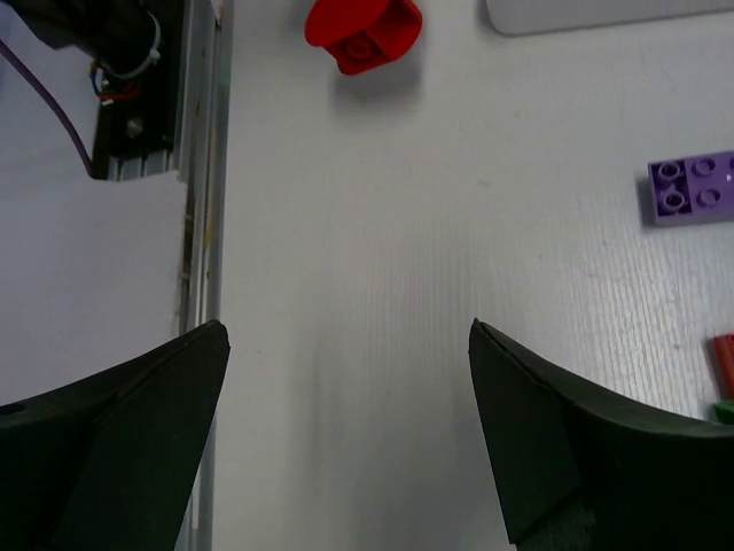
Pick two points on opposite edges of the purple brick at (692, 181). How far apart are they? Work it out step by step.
Actual span ~ 3.3 cm
Edge pixels: (690, 158), (697, 223)
Apparent span = sqrt((697 - 690)**2 + (223 - 158)**2) = 65 px
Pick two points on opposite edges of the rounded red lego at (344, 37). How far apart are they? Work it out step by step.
Actual span ~ 6.4 cm
Edge pixels: (305, 37), (416, 37)
Apparent span = 416 - 305 = 111 px
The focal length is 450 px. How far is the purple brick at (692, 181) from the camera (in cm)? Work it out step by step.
Distance = focal length * actual span / apparent span = 450 * 3.3 / 65 = 22.8 cm
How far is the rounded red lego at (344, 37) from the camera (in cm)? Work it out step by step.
Distance = focal length * actual span / apparent span = 450 * 6.4 / 111 = 25.9 cm
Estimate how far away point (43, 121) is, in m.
0.477
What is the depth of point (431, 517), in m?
0.259
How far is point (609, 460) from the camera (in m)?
0.065
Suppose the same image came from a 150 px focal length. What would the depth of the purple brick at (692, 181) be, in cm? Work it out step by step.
Distance = focal length * actual span / apparent span = 150 * 3.3 / 65 = 7.6 cm
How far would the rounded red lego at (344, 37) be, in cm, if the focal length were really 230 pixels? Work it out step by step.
Distance = focal length * actual span / apparent span = 230 * 6.4 / 111 = 13.3 cm
